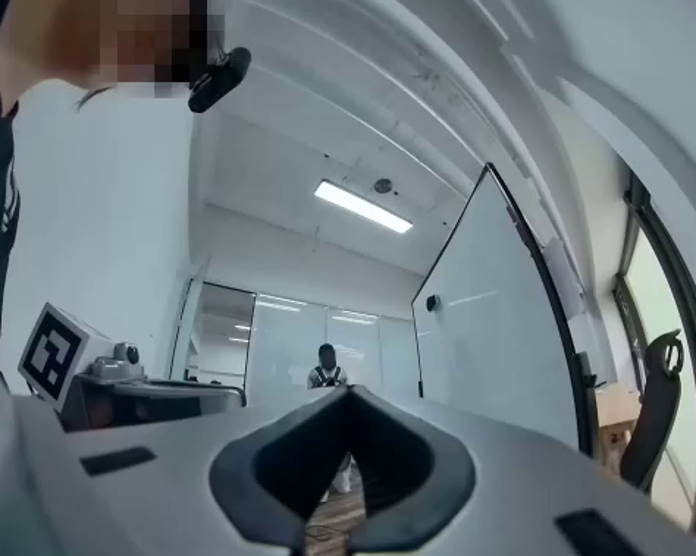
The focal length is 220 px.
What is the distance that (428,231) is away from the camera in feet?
11.445

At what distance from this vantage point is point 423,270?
15.269 ft

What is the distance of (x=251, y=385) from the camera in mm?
2564

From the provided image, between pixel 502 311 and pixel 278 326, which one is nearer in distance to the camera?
pixel 502 311

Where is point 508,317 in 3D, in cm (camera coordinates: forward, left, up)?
(54.2, -45.6, -11.3)

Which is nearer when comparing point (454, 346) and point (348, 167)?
point (454, 346)

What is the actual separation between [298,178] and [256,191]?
63.7cm

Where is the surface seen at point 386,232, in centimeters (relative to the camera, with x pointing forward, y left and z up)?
(355.7, -63.9, 74.9)

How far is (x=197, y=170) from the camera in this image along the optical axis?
88.79 inches

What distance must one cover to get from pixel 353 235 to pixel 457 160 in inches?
75.89

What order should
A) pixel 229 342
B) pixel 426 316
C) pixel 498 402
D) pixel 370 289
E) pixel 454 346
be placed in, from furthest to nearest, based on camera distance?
pixel 370 289 → pixel 229 342 → pixel 426 316 → pixel 454 346 → pixel 498 402

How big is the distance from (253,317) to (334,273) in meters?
1.485

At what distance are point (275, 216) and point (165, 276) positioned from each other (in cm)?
180.0

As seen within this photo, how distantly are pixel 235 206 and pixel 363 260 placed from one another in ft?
7.753

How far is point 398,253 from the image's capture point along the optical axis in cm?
407.5

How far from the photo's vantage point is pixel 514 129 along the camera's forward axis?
2.460ft

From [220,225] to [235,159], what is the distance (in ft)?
3.758

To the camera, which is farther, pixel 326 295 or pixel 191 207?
pixel 326 295

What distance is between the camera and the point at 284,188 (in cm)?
271.9

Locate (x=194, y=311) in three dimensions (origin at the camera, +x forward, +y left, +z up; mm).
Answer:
(2455, 1934, -426)

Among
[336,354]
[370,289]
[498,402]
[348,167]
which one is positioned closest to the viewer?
[498,402]

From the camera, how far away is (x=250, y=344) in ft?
9.003

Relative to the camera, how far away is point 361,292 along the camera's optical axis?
3.869m
